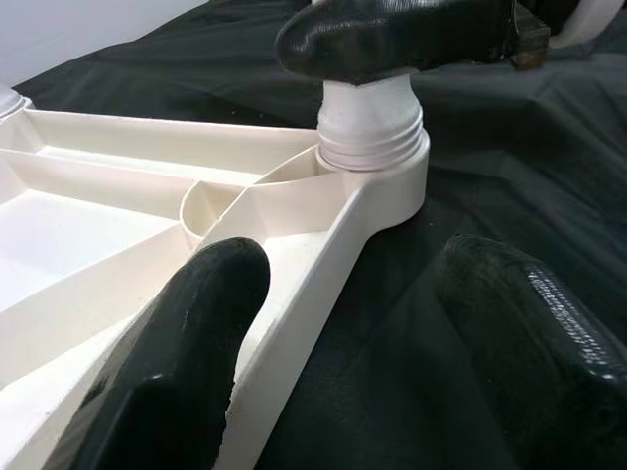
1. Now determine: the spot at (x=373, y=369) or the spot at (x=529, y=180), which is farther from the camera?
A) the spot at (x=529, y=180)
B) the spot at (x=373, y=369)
A
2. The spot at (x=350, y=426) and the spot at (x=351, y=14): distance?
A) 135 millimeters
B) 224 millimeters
A
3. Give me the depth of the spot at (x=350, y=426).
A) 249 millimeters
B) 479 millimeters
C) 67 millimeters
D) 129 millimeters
D
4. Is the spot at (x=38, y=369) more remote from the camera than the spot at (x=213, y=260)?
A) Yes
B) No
A
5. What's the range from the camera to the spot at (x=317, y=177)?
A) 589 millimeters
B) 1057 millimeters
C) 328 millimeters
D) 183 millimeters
D
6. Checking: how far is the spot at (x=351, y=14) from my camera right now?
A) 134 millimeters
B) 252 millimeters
A
